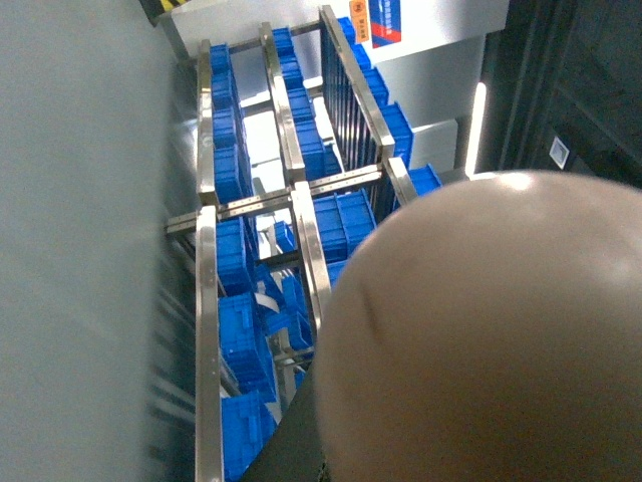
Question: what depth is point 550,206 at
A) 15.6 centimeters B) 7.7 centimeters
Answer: B

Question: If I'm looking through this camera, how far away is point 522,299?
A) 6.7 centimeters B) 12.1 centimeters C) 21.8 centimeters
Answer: A

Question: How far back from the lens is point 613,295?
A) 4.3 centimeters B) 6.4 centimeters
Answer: B

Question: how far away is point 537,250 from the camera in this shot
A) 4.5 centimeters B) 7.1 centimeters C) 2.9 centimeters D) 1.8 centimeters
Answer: B

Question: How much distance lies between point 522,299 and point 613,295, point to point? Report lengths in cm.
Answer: 1.4 centimeters

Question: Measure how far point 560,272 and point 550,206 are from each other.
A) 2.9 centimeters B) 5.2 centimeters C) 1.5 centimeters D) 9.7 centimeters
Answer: C

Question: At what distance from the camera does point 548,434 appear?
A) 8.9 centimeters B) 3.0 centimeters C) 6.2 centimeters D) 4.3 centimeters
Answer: C

